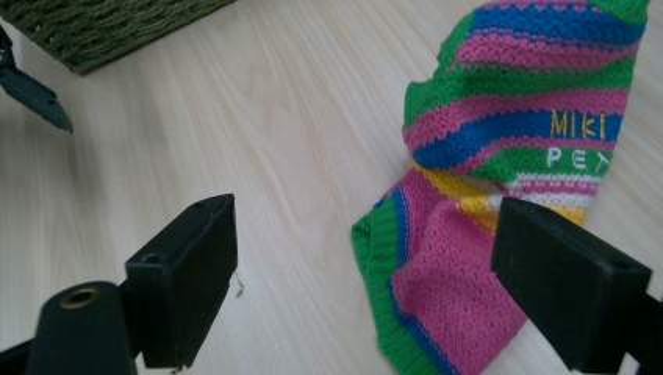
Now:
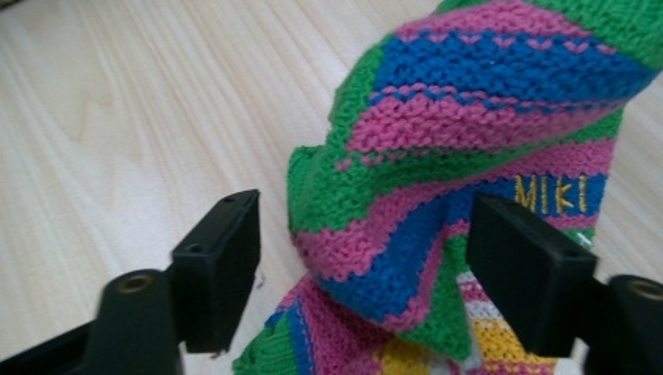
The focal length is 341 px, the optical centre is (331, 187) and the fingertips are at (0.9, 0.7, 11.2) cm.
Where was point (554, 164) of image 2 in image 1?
[581, 104]
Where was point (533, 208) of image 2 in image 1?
[565, 132]
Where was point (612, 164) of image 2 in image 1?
[625, 109]
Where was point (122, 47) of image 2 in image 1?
[278, 39]
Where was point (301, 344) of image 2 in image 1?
[401, 211]
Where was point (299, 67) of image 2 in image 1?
[399, 52]
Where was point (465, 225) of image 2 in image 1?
[515, 140]
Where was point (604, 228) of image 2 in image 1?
[618, 156]
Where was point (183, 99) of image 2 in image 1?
[318, 71]
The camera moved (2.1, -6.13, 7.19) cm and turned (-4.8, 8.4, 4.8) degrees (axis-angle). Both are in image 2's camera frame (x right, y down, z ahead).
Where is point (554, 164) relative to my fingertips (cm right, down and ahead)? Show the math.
Match in image 1: (581, 104)
Lens distortion: small
Without the rotation = (581, 104) rotated by (4.8, -8.4, -4.8) degrees = (508, 64)
Parallax in y = 64 - 164 = -100 px
Pixels from centre = 64 - 187 = -123 px
Depth = (focal length * move down - pixels from centre * move ahead) / parallax = (341 * (-6.13) - (-123) * 7.19) / (-100) = (-2090.33 - (-884.37)) / (-100) = -1205.96 / (-100) = 12.1 cm
Right of the camera = (x - centre x) * depth / focal length = (554 - 331) * 12.1 / 341 = 7.9 cm
Down from the camera = (y - centre y) * depth / focal length = (164 - 187) * 12.1 / 341 = -0.8 cm
Offset = (right, down, depth) - fingertips = (7.9, -0.8, 12.1) - (0.9, 0.7, 11.2) = (7.0, -1.5, 0.9) cm
Would the fingertips close on that exact spot? no
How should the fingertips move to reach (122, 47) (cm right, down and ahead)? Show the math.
Match in image 1: (278, 39)
Lens distortion: small
Without the rotation = (278, 39) rotated by (4.8, -8.4, -4.8) degrees = (207, 5)
Parallax in x = 207 - 122 = 85 px
Pixels from centre = 207 - 331 = -124 px
Depth = (focal length * move right - pixels from centre * move ahead) / parallax = (341 * 2.1 - (-124) * 7.19) / 85 = (716.1 - (-891.56)) / 85 = 1607.66 / 85 = 18.9 cm
Right of the camera = (x - centre x) * depth / focal length = (122 - 331) * 18.9 / 341 = -11.6 cm
Down from the camera = (y - centre y) * depth / focal length = (47 - 187) * 18.9 / 341 = -7.8 cm
Offset = (right, down, depth) - fingertips = (-11.6, -7.8, 18.9) - (0.9, 0.7, 11.2) = (-12.5, -8.5, 7.7) cm
Would the fingertips close on that exact spot? no
